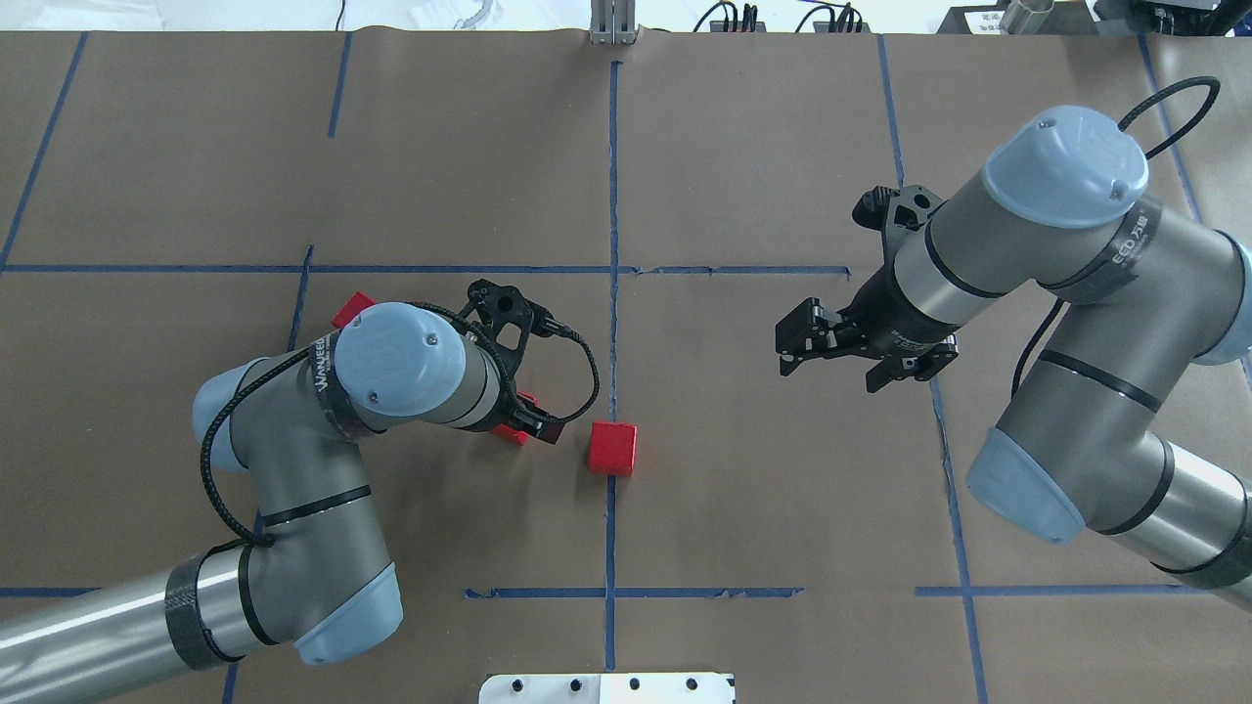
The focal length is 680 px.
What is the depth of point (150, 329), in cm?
85.8
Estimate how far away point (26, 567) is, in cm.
76.0
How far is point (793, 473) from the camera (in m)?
0.803
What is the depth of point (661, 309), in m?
0.883
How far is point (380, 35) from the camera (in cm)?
102.3
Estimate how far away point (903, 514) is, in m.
0.789
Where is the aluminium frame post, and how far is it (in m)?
(610, 22), 0.993 m
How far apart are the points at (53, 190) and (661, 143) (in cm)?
83.6
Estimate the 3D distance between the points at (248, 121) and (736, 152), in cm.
69.5
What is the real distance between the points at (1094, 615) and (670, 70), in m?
0.881
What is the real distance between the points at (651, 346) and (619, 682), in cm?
38.2
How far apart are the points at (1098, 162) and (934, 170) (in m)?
0.614
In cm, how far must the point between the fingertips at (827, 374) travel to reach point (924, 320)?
15.9
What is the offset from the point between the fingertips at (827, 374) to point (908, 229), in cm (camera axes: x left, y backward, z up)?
-2.7, 12.9, 12.0
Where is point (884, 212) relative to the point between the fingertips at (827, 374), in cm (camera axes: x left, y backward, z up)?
-1.3, 11.5, 13.6
